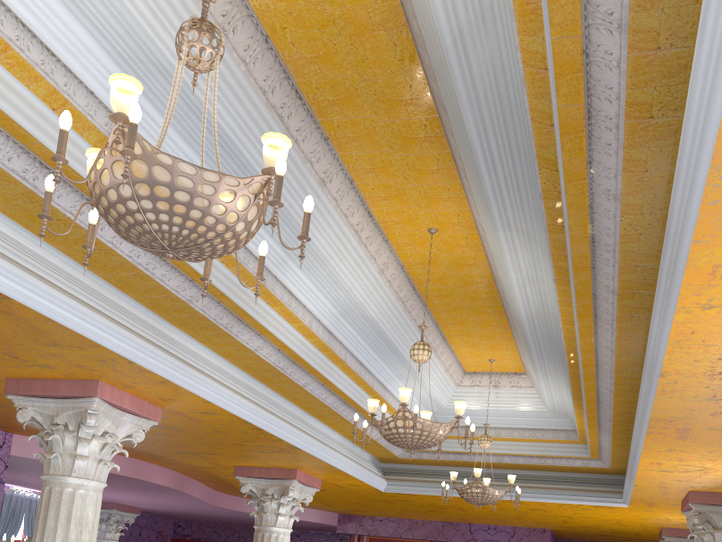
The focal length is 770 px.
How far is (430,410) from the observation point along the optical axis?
1180 centimetres

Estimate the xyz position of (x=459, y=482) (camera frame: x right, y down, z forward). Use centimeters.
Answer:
(165, 344, 1235)

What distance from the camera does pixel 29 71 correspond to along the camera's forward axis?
4.41 meters

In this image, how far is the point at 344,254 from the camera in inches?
285

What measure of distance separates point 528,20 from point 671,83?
2.19 ft

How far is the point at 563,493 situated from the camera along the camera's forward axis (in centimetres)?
1167

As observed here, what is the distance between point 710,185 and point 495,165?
2437 millimetres

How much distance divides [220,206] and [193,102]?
7.51 feet

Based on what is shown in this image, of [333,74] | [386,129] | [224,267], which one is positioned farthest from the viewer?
[224,267]

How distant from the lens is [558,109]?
383 cm

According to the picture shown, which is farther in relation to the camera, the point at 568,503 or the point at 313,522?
the point at 313,522

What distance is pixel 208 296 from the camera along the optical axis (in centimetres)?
656

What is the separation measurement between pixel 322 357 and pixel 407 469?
5.39 m

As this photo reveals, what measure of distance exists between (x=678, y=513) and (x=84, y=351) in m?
9.56

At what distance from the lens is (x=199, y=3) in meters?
4.79

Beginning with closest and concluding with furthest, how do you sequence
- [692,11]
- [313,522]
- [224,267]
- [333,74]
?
[692,11], [333,74], [224,267], [313,522]

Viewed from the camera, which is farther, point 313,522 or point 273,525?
point 313,522

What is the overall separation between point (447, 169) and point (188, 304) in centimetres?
237

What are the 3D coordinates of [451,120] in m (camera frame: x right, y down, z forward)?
(0.59, -0.94, 5.39)

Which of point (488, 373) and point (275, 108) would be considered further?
point (488, 373)

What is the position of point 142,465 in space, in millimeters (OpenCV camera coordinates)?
(-3505, 3033, 11937)

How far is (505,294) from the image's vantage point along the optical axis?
8.03 m

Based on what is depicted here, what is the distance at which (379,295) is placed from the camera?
815 centimetres
